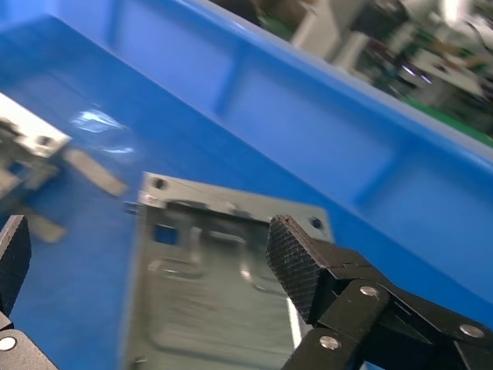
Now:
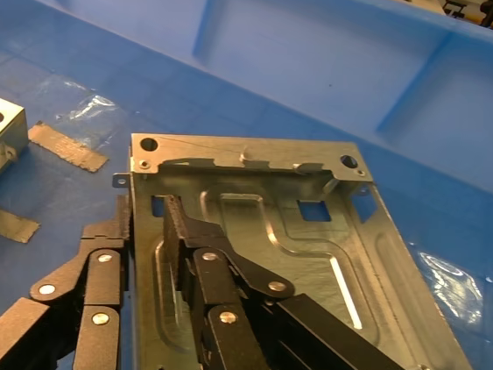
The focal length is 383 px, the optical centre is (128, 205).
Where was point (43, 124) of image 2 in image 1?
[81, 150]
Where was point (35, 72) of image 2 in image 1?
[79, 103]
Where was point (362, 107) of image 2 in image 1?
[343, 180]
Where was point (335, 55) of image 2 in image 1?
[327, 135]
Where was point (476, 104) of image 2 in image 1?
[431, 196]
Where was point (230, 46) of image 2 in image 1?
[244, 110]
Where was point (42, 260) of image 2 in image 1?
[64, 260]
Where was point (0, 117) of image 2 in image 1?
[46, 140]
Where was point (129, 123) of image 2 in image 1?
[149, 160]
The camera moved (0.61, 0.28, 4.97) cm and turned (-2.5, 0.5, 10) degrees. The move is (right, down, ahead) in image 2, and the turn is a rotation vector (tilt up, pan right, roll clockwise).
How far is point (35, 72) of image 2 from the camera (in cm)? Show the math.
Match in image 1: (79, 103)
Lens distortion: small
Without the rotation = (79, 103) rotated by (2.5, -0.5, -10) degrees = (56, 95)
Disparity in y = 95 − 72 = 23 px
Pixels from centre = 95 − 205 = -110 px
Depth = (focal length × move down − pixels from centre × move ahead) ÷ disparity = (383 × 0.28 − (-110) × 4.97) ÷ 23 = (107.24 − (-546.7)) ÷ 23 = 653.94 ÷ 23 = 28.4 cm
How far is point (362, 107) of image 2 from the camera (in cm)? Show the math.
Match in image 1: (343, 180)
Lens distortion: small
Without the rotation = (343, 180) rotated by (2.5, -0.5, -10) degrees = (331, 127)
Disparity in x = 331 − 362 = -31 px
Pixels from centre = 331 − 128 = 203 px
Depth = (focal length × move right − pixels from centre × move ahead) ÷ disparity = (383 × 0.61 − 203 × 4.97) ÷ (-31) = (233.63 − 1008.91) ÷ (-31) = -775.28 ÷ (-31) = 25.0 cm
